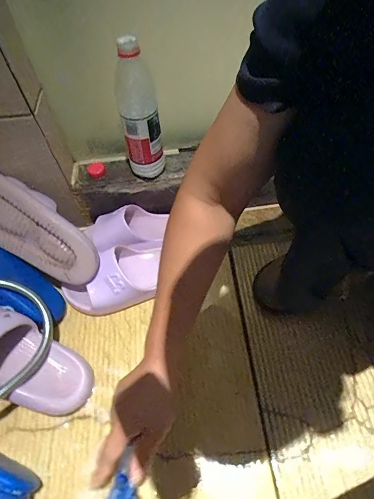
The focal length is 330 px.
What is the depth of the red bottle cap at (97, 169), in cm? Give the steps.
Opposite edges: (87, 170), (105, 170)
Physical size ≈ 3.5 cm
Apparent size = 105 - 87 = 18 px
Distance from the camera = focal length · physical size / apparent size = 330 · 3.5 / 18 = 64.2 cm
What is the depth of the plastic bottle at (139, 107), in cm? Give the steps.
Opposite edges: (126, 35), (148, 179)
Physical size ≈ 23.1 cm
Apparent size = √((148 - 126)² + (179 - 35)²) = 146 px
Distance from the camera = focal length · physical size / apparent size = 330 · 23.1 / 146 = 52.2 cm
